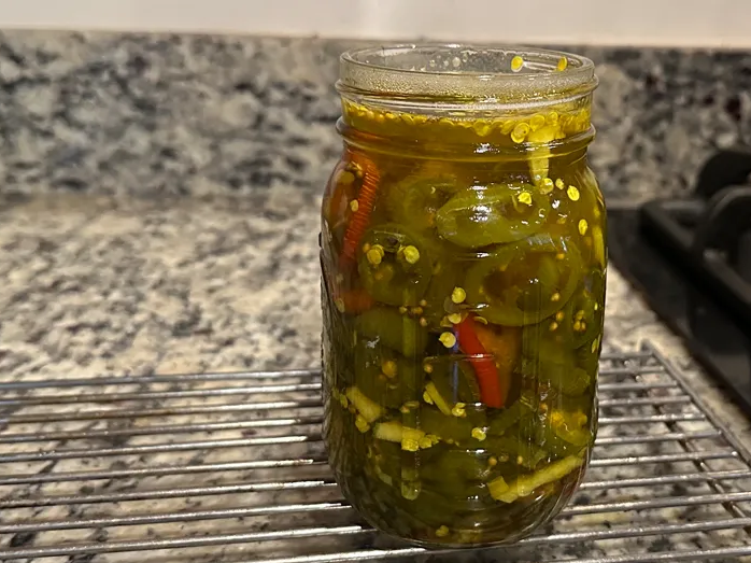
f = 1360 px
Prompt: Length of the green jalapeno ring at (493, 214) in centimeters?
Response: 2.9

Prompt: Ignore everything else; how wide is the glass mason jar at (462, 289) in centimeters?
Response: 7.5

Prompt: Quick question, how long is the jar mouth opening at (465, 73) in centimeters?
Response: 6.8

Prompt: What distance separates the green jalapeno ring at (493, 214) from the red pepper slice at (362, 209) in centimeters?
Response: 3.6

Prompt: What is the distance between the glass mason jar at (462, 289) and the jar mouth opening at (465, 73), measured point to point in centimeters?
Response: 5.6

